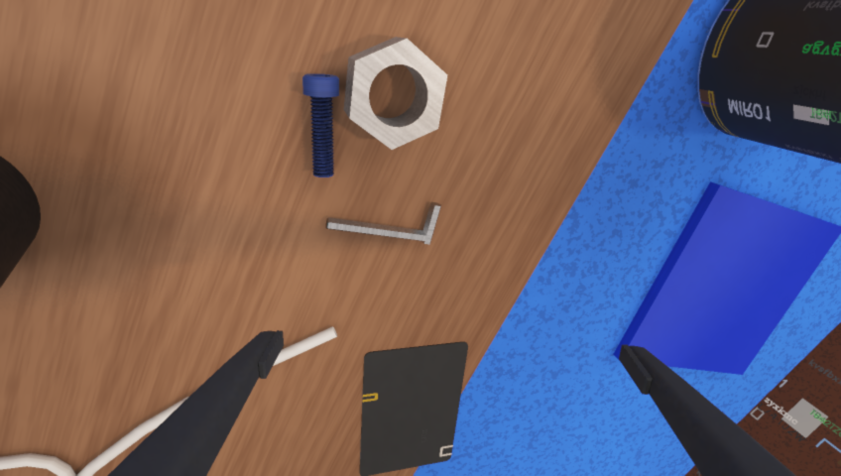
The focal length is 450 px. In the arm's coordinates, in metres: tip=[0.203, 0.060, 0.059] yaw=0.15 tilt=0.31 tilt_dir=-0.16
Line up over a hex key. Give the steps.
Hex key: at (390, 230)
Spot straight below the gripper: (395, 239)
Gap right in the image ≈ -0.003 m
Gap up in the image ≈ 0.006 m
Image right, in the arm's axes = (cos(yaw), sin(yaw)) = (cos(0.15), sin(0.15)) = (0.989, 0.149)
Image up, in the arm's axes = (-sin(yaw), cos(yaw)) = (-0.149, 0.989)
Move = gap right × image right + gap up × image up = -0.003 × (0.989, 0.149) + 0.006 × (-0.149, 0.989) = (-0.004, 0.005) m
Target = tip + move = (0.203, 0.060) + (-0.004, 0.005) = (0.199, 0.065) m
Length of the move = √((-0.004)² + 0.005²) = 0.006 m
Lined up to begin with (within 0.02 m)? 0.006 < 0.02, so yes
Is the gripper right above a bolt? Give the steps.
Bolt: at (321, 120)
Spot straight below the gripper: (395, 239)
Gap right in the image ≈ -0.029 m
Gap up in the image ≈ 0.053 m
Image right, in the arm's axes = (cos(yaw), sin(yaw)) = (cos(0.15), sin(0.15)) = (0.989, 0.149)
Image up, in the arm's axes = (-sin(yaw), cos(yaw)) = (-0.149, 0.989)
Move = gap right × image right + gap up × image up = -0.029 × (0.989, 0.149) + 0.053 × (-0.149, 0.989) = (-0.037, 0.048) m
Target = tip + move = (0.203, 0.060) + (-0.037, 0.048) = (0.166, 0.108) m
Length of the move = √((-0.037)² + 0.048²) = 0.061 m
Lined up (within 0.02 m)? 0.061 ≥ 0.02, so no
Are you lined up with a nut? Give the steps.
Nut: at (422, 101)
Spot straight below the gripper: (395, 239)
Gap right in the image ≈ 0.006 m
Gap up in the image ≈ 0.060 m
Image right, in the arm's axes = (cos(yaw), sin(yaw)) = (cos(0.15), sin(0.15)) = (0.989, 0.149)
Image up, in the arm's axes = (-sin(yaw), cos(yaw)) = (-0.149, 0.989)
Move = gap right × image right + gap up × image up = 0.006 × (0.989, 0.149) + 0.060 × (-0.149, 0.989) = (-0.003, 0.060) m
Target = tip + move = (0.203, 0.060) + (-0.003, 0.060) = (0.200, 0.120) m
Length of the move = √((-0.003)² + 0.060²) = 0.060 m
Lined up (within 0.02 m)? 0.060 ≥ 0.02, so no
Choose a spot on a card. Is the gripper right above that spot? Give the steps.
Card: at (410, 406)
Spot straight below the gripper: (395, 239)
Gap right in the image ≈ 0.009 m
Gap up in the image ≈ -0.099 m
Image right, in the arm's axes = (cos(yaw), sin(yaw)) = (cos(0.15), sin(0.15)) = (0.989, 0.149)
Image up, in the arm's axes = (-sin(yaw), cos(yaw)) = (-0.149, 0.989)
Move = gap right × image right + gap up × image up = 0.009 × (0.989, 0.149) + (-0.099) × (-0.149, 0.989) = (0.024, -0.097) m
Target = tip + move = (0.203, 0.060) + (0.024, -0.097) = (0.227, -0.037) m
Length of the move = √(0.024² + (-0.097)²) = 0.100 m
Lined up (within 0.02 m)? 0.100 ≥ 0.02, so no
